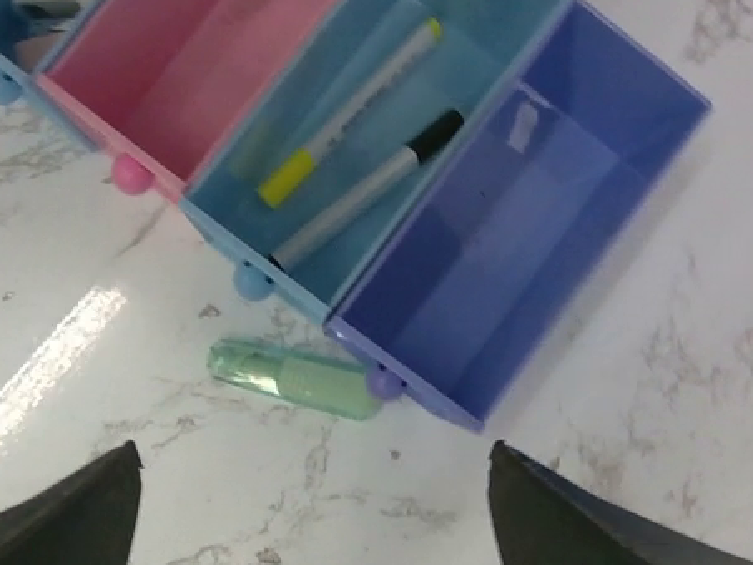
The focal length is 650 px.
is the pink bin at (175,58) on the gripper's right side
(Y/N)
N
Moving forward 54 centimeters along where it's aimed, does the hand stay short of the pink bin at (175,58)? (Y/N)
N
